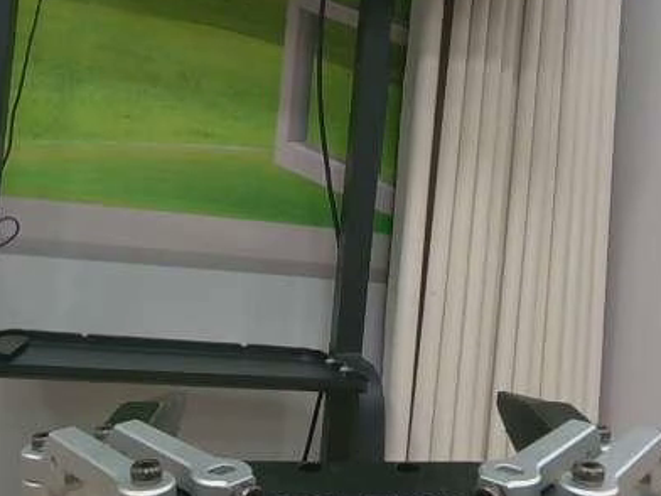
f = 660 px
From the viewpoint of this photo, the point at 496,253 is 102 cm away.
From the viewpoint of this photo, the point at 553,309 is 105 cm away.
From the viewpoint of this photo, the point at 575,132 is 105 cm away.
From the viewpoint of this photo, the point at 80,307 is 98 cm away.
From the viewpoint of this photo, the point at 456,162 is 100 cm away.
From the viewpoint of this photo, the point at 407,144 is 102 cm away.
